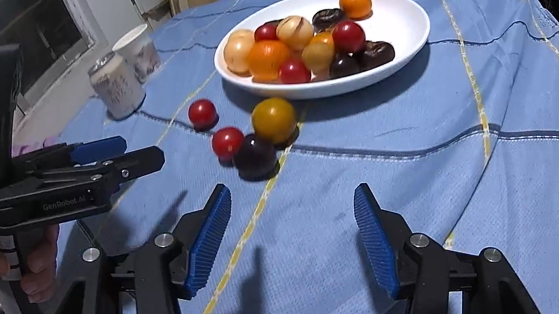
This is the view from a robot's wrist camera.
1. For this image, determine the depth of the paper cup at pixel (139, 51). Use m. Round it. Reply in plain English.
From the lens, the paper cup at pixel (139, 51) is about 0.36 m away.
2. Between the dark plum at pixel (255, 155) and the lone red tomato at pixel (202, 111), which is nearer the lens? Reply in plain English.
Of the dark plum at pixel (255, 155) and the lone red tomato at pixel (202, 111), the one nearer the lens is the dark plum.
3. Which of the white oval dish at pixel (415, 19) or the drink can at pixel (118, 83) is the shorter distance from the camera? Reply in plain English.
Of the two, the white oval dish at pixel (415, 19) and the drink can at pixel (118, 83), the one nearest the camera is the white oval dish.
